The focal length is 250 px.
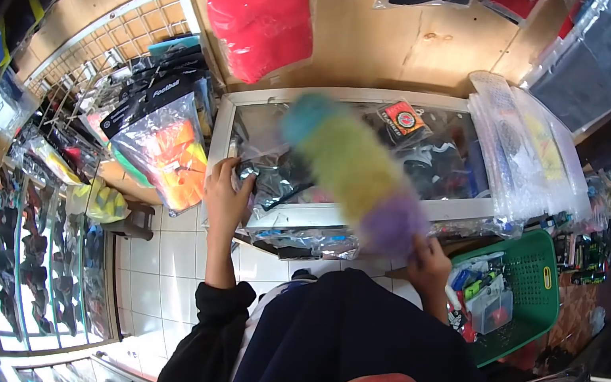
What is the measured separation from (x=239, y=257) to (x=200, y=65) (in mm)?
1234

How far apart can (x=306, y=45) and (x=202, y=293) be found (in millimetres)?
394

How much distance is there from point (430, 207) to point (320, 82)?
1.248ft

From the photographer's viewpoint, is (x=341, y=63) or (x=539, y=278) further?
(x=539, y=278)

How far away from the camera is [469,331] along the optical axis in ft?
2.292

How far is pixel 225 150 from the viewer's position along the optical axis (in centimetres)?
47.4

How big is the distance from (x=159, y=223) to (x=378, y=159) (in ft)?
5.428

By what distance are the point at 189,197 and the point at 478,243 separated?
38.86 inches

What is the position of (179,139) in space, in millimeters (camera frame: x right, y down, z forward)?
(-231, -93, 397)

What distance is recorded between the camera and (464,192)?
1.636 feet

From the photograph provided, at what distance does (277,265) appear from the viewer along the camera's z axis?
4.617 feet

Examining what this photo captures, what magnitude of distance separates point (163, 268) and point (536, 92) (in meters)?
1.851

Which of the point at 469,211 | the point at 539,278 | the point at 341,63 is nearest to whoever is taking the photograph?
the point at 469,211

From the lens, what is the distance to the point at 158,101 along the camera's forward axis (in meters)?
0.337

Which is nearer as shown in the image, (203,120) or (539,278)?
(203,120)

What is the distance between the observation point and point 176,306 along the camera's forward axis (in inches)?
51.96

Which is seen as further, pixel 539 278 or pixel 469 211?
pixel 539 278

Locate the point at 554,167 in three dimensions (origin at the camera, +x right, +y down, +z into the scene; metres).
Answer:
(0.614, -0.065, 0.362)

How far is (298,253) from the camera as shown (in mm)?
1053

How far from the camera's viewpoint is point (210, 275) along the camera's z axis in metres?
0.360

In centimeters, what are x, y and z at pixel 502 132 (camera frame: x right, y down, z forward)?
(42.3, -13.1, 39.0)

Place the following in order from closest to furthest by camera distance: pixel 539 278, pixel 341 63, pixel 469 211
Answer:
1. pixel 469 211
2. pixel 341 63
3. pixel 539 278

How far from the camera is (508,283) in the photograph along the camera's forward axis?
31.35 inches
